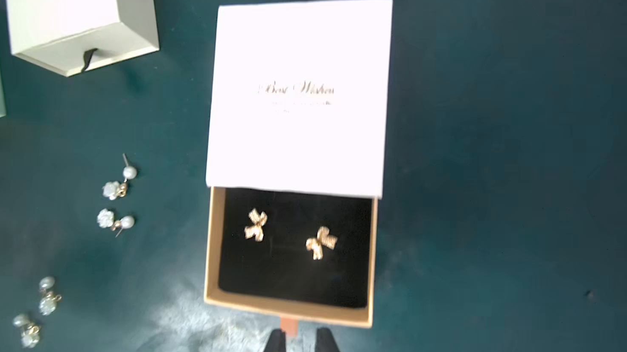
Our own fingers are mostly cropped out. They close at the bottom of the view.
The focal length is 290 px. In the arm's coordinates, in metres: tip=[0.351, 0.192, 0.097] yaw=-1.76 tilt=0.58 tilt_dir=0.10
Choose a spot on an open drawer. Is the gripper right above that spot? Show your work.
Open drawer: at (214, 245)
Where the gripper would land: (312, 293)
Offset right in the picture ≈ -0.056 m
Offset up in the picture ≈ 0.025 m
Picture right, in the arm's axes = (cos(yaw), sin(yaw)) = (cos(-1.76), sin(-1.76)) = (-0.188, -0.982)
Picture up, in the arm's axes = (-sin(yaw), cos(yaw)) = (0.982, -0.188)
Move = offset right · picture right + offset up · picture up = -0.056 · (-0.188, -0.982) + 0.025 · (0.982, -0.188) = (0.035, 0.050) m
Goal = tip + move = (0.351, 0.192) + (0.035, 0.050) = (0.386, 0.242) m
Length of the move = √(0.035² + 0.050²) = 0.061 m
Lined up (within 0.02 m)? 0.061 ≥ 0.02, so no
